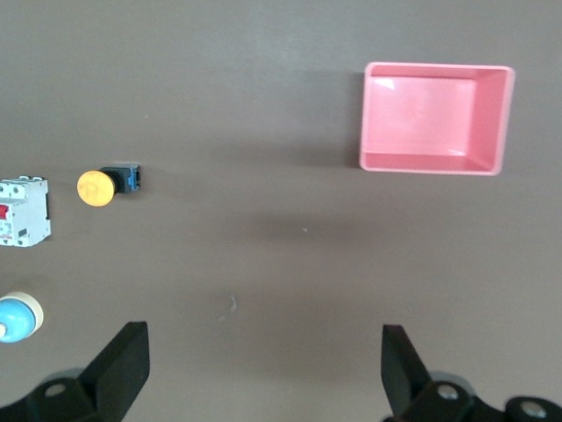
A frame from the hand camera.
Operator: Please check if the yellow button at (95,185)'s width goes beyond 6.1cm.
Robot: No.
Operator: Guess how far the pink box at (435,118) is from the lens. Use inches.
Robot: Approximately 18.5in.
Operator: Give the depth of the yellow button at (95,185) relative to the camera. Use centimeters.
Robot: Approximately 42.2cm.
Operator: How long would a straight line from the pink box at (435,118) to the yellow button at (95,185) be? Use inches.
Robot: Approximately 15.4in.
